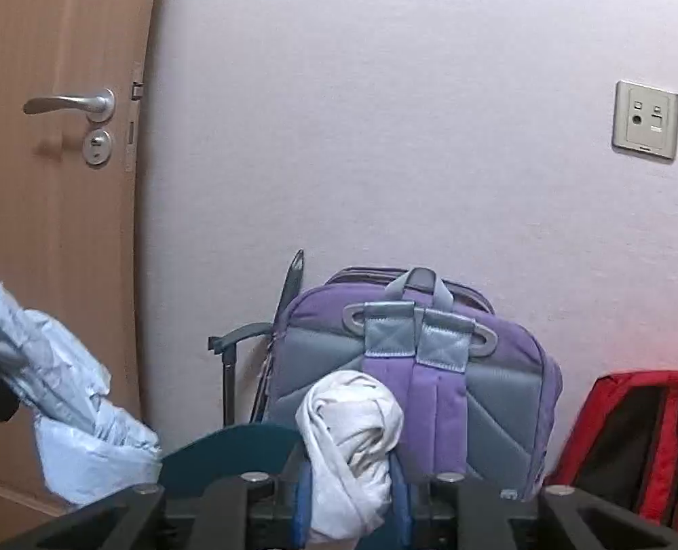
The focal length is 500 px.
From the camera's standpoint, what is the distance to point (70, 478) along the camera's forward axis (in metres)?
0.163

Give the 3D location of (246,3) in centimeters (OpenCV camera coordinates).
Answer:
(-13.7, -40.7, 66.1)

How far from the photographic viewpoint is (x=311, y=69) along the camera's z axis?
647 millimetres

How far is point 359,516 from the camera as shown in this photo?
118 millimetres

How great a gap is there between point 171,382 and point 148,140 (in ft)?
1.344

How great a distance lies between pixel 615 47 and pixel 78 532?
0.659 metres

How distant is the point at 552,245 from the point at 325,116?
0.336m

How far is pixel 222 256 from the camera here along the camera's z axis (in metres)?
0.744

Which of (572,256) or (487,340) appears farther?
(572,256)

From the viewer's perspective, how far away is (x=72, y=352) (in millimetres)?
181

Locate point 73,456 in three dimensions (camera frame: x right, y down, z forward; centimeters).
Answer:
(-10.2, 6.6, 16.3)

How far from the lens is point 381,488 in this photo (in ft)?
0.399

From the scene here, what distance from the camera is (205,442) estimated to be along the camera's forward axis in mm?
421

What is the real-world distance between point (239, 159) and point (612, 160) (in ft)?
1.638

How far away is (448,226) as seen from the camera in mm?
619

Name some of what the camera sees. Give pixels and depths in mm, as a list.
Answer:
- door (17, 181): 691 mm
- single dark teal bin (234, 453): 446 mm

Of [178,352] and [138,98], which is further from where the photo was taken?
[178,352]

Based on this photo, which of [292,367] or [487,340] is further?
[292,367]
